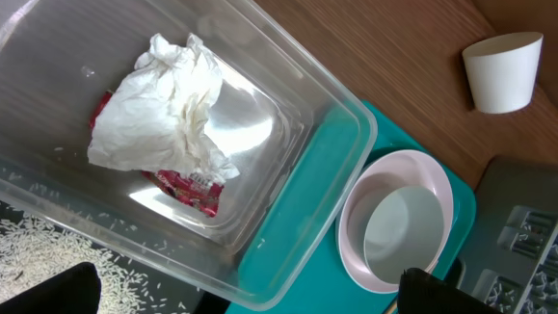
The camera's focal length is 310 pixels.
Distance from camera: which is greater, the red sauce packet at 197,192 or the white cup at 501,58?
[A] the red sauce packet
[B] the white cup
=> B
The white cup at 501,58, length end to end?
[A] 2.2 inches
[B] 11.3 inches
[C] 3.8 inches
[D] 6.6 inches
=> C
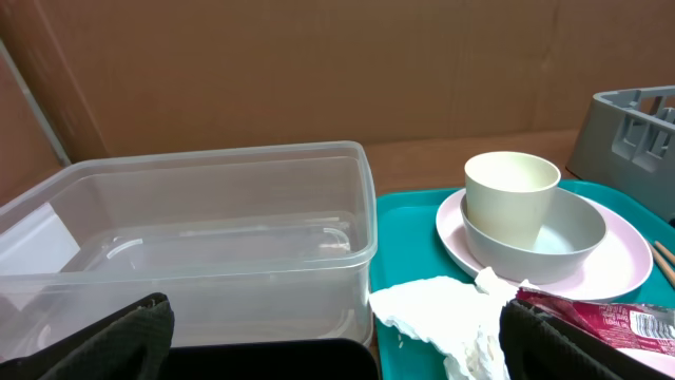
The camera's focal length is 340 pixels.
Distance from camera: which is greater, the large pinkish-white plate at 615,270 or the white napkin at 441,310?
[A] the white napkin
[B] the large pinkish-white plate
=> B
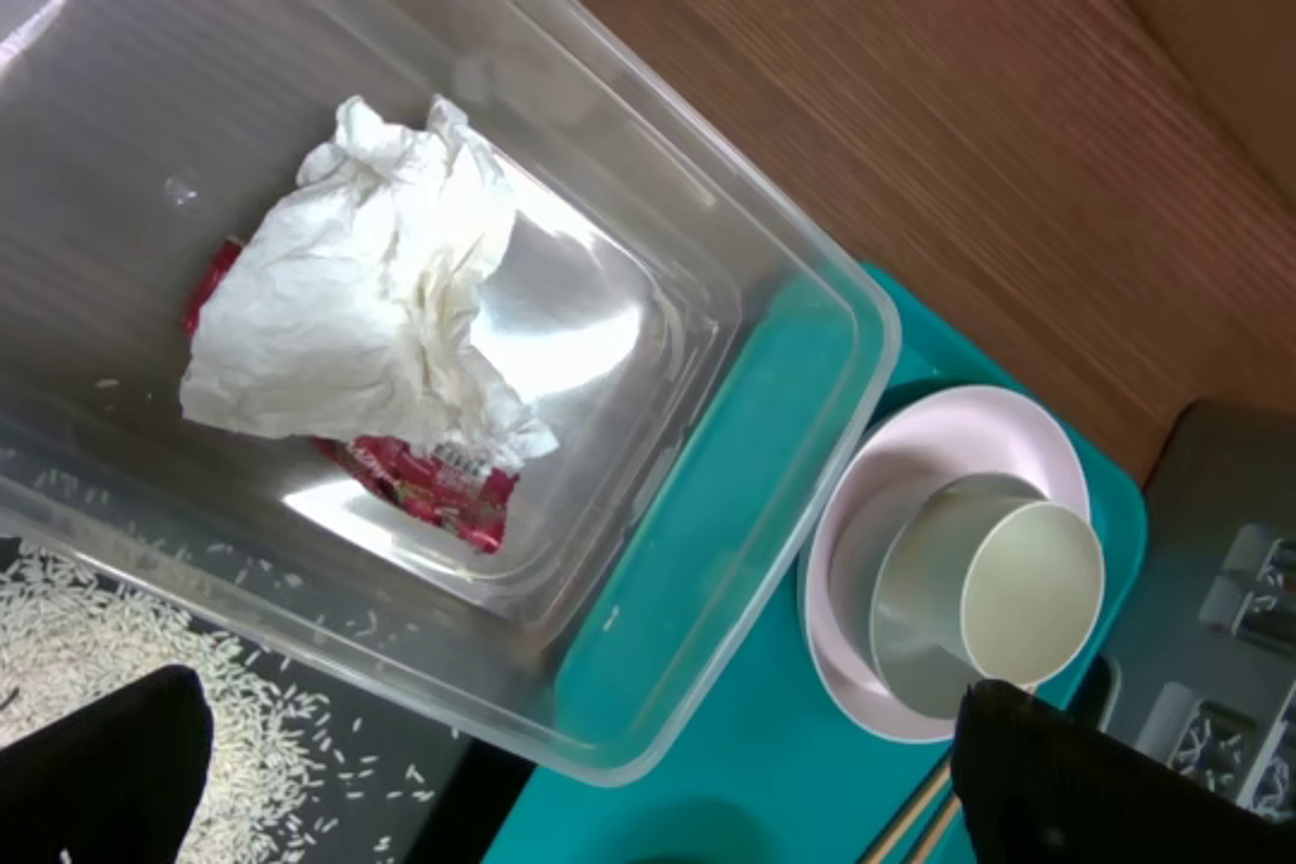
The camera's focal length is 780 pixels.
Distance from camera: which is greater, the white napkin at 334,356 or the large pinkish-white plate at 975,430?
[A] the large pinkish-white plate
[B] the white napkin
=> A
